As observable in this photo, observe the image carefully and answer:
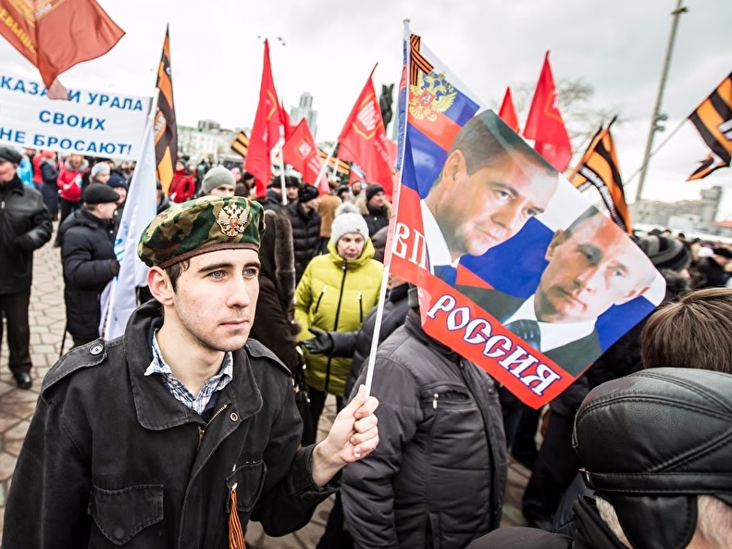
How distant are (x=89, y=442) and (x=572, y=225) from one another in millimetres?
1961

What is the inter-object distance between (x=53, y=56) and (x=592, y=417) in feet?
12.2

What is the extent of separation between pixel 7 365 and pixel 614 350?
5.56 meters

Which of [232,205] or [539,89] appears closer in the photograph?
[232,205]

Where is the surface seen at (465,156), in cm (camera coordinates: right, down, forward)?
(39, -47, 178)

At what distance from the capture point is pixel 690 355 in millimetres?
1455

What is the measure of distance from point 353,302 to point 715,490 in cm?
291

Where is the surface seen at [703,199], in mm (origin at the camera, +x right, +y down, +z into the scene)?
(40101, -8926, 54202)

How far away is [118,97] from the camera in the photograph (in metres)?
4.03

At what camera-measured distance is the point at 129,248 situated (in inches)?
117

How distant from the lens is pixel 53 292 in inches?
286

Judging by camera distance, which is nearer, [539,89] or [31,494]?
[31,494]

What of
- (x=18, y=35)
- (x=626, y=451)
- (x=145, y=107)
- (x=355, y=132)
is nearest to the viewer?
(x=626, y=451)

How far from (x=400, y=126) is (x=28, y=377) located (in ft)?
15.0

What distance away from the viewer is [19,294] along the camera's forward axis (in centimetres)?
421

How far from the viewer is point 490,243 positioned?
190 centimetres

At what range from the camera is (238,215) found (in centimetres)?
140

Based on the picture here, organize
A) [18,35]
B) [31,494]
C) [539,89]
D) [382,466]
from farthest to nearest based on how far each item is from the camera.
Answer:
[539,89] > [18,35] > [382,466] > [31,494]

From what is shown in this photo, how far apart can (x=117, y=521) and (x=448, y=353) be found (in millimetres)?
1414

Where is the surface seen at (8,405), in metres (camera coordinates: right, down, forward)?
(-3.19, 1.16, 3.88)

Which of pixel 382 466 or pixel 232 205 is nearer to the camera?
pixel 232 205

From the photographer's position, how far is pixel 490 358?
77.2 inches

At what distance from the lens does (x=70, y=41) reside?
9.77 feet
